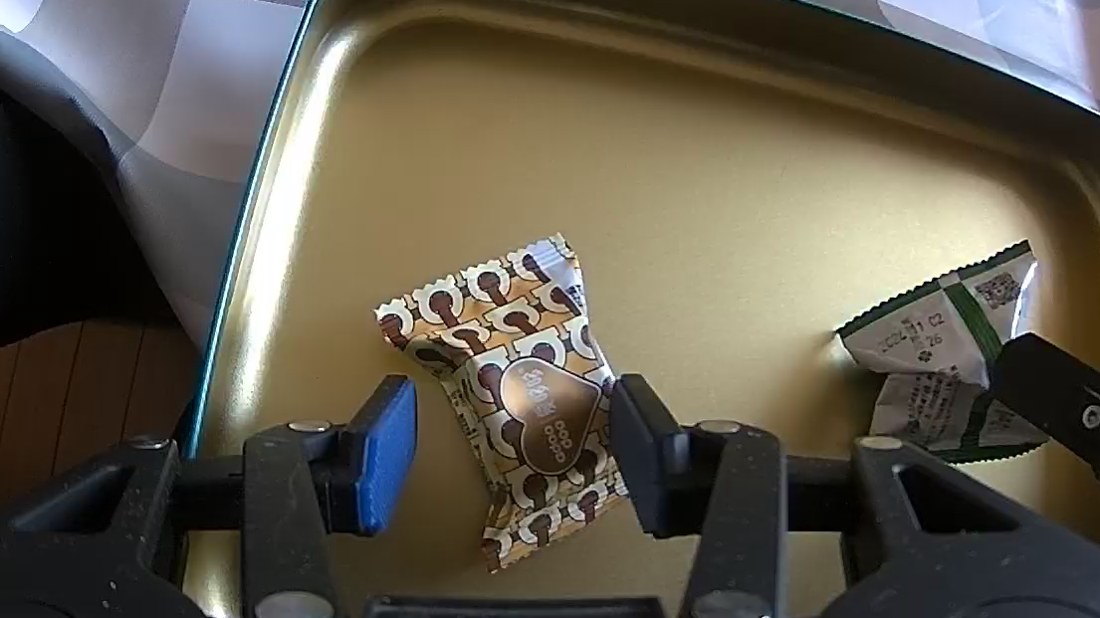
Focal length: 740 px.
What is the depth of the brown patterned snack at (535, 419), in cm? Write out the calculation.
True span ≈ 6.4 cm
Opposite edges: (466, 268), (583, 524)
Span in pixels = √((583 − 466)² + (524 − 268)²) = 281 px
Distance from the camera = focal length × true span ÷ span in pixels = 740 × 6.4 ÷ 281 = 16.9 cm
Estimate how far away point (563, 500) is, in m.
0.148
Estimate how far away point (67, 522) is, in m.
0.075
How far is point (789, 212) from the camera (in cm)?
21.2
